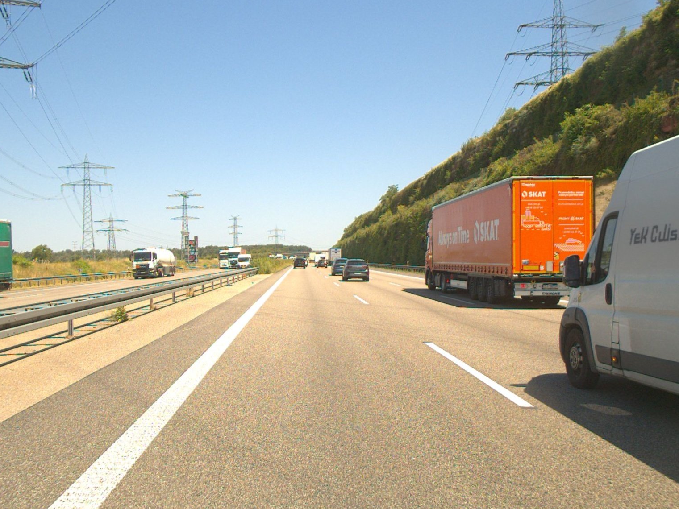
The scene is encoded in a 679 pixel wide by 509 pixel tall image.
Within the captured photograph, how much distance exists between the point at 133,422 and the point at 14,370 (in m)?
4.10

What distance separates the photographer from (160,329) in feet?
50.9

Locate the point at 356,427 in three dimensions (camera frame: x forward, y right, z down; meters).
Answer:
(6.70, 0.16, 1.53)

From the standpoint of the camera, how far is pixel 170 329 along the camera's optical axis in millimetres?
15329

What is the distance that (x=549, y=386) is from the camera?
8969mm

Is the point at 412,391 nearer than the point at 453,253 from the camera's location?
Yes

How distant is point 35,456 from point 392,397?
156 inches

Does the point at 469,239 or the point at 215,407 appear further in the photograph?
the point at 469,239

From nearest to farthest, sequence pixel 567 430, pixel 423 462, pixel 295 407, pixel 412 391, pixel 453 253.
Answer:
1. pixel 423 462
2. pixel 567 430
3. pixel 295 407
4. pixel 412 391
5. pixel 453 253

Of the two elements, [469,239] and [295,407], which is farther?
[469,239]

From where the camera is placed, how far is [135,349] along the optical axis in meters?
12.1

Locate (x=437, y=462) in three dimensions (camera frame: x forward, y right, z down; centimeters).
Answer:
(551, 74, 151)

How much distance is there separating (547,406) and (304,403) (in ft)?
8.42

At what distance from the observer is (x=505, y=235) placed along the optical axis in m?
23.8

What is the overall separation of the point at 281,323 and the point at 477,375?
26.9 ft

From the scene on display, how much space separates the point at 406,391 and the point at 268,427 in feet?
7.88

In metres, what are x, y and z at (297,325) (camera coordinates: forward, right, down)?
(16.64, -0.97, 1.58)

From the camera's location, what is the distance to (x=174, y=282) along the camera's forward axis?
27.5m

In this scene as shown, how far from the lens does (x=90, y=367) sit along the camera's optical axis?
33.2 ft

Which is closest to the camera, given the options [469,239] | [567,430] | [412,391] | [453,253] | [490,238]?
[567,430]

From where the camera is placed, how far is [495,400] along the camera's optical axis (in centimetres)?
797

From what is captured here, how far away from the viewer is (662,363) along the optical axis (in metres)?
6.92

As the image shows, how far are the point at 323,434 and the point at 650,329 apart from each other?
3.38 metres
